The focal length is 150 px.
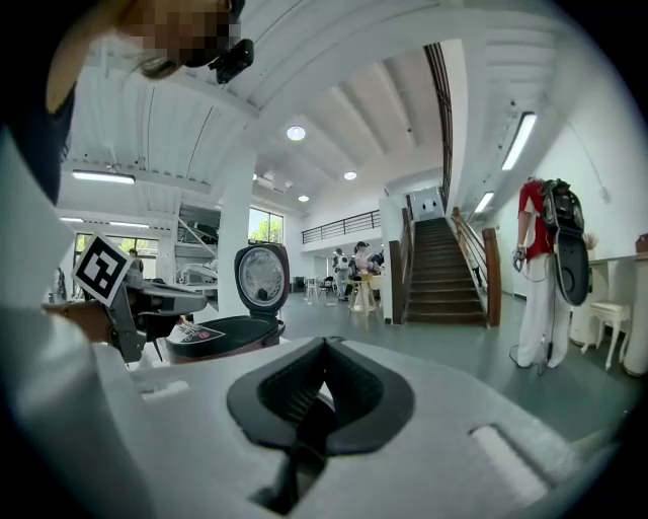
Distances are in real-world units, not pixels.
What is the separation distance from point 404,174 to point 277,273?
6956 mm

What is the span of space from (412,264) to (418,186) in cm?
407.7

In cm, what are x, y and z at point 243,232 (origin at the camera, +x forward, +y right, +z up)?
(141.4, -82.9, 27.6)

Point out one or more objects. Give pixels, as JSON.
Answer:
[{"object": "cooker", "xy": [228, 330]}]

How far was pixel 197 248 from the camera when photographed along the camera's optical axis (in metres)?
1.349

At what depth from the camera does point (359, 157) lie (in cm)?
606.0

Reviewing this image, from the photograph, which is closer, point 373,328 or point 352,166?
point 373,328

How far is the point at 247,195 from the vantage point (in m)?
1.463

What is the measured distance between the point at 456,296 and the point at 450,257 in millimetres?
1252

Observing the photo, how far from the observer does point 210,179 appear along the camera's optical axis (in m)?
2.207

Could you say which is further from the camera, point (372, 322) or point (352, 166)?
point (352, 166)

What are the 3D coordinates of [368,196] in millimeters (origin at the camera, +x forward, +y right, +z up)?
(6392, 1890, 2861)

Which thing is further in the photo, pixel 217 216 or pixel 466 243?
pixel 466 243

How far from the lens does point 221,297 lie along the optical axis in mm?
1252

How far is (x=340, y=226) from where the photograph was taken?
714.0cm

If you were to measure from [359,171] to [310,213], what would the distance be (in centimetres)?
338.7

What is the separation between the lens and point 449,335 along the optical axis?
146.3 centimetres

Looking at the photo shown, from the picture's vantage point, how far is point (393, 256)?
2.225m
